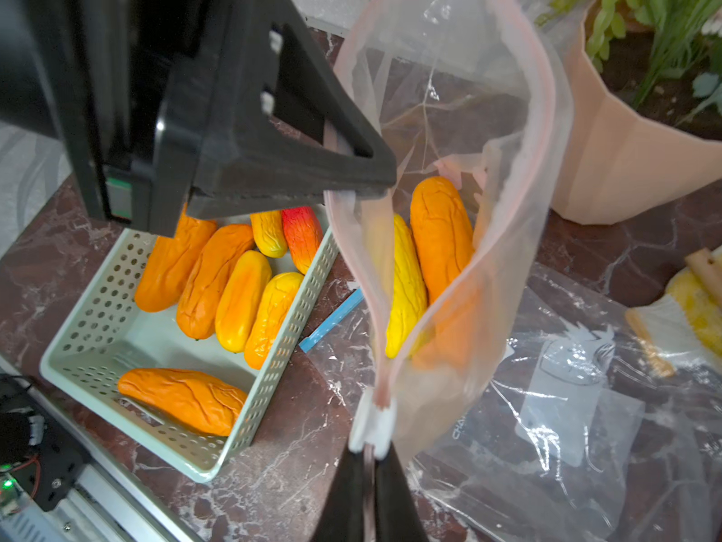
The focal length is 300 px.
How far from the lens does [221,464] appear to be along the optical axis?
1.008ft

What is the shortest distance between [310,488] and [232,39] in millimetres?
410

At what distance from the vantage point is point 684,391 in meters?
0.335

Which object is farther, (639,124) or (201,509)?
(201,509)

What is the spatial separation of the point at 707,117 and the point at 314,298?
0.451 meters

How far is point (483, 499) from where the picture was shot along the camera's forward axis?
335 mm

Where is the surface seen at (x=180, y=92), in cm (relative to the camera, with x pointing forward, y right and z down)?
(6.9, -4.0, -3.7)

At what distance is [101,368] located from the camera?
1.279ft

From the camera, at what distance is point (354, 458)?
8.0 cm

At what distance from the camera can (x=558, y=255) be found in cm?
40.0

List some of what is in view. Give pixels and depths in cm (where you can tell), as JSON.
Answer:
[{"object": "white slider", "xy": [372, 422], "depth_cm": 8.7}, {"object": "pink zipper", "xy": [550, 104]}, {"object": "yellow mango", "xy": [404, 285]}, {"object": "zip-top bag", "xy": [481, 290]}, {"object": "orange mango", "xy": [442, 234]}]

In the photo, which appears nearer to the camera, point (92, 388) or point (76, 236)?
point (92, 388)

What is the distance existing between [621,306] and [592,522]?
0.742ft

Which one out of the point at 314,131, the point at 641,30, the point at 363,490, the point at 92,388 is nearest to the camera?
the point at 363,490

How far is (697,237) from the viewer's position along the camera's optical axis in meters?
0.383

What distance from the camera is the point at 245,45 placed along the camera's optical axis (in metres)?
0.081

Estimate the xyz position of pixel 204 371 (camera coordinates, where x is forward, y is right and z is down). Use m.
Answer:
(0.417, -0.212, 0.127)

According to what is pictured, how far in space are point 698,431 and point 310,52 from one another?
1.657 ft
